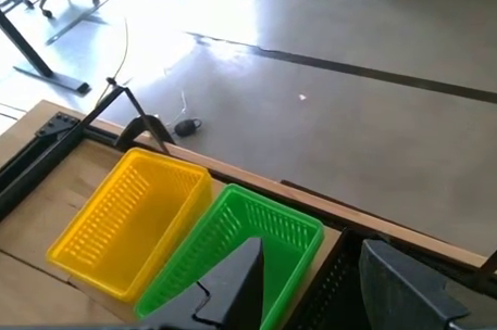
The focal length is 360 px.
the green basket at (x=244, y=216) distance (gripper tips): 291 mm
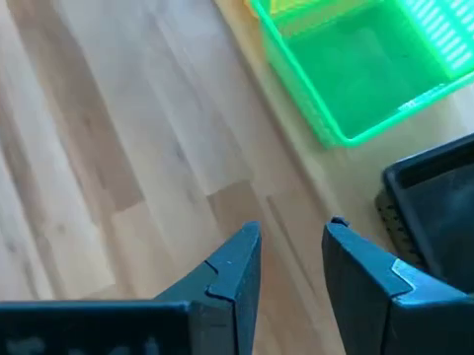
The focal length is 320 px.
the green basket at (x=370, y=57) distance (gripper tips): 203 mm
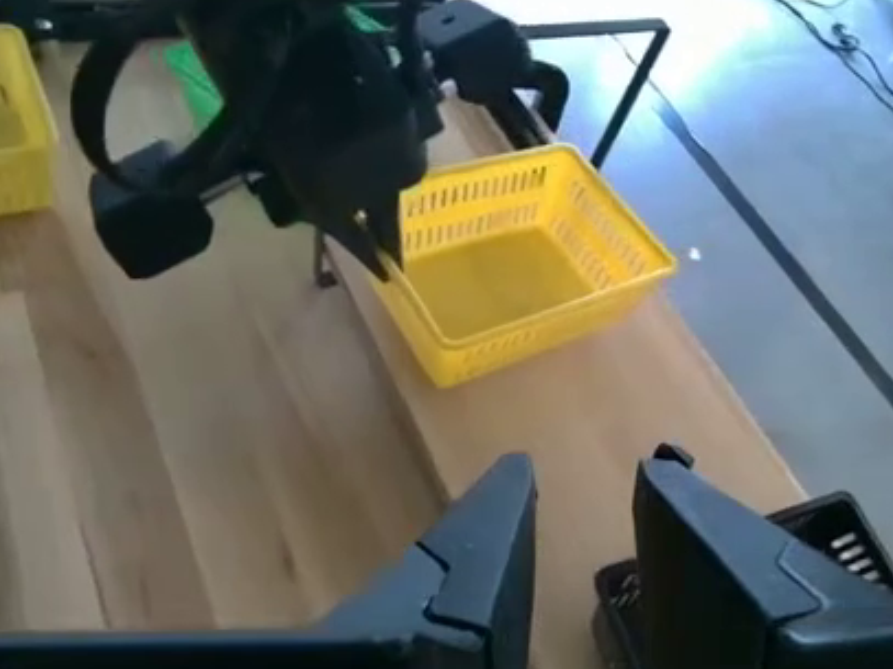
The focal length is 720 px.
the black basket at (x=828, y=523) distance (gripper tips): 295 mm
